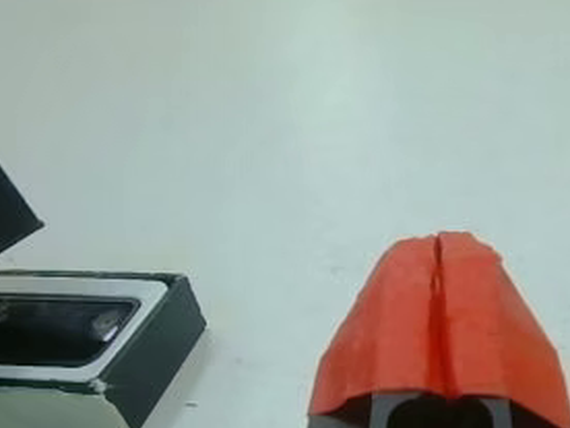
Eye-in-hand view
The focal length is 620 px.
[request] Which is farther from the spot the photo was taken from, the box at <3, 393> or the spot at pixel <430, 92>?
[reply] the spot at pixel <430, 92>
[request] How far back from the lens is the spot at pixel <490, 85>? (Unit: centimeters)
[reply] 36.5 cm
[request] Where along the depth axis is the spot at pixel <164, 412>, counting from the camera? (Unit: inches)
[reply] 7.0 in
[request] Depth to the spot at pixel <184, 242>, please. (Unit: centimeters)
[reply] 26.2 cm
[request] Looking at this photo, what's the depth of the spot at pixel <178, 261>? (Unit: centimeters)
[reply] 24.9 cm
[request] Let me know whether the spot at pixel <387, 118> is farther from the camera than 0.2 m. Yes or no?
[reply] yes
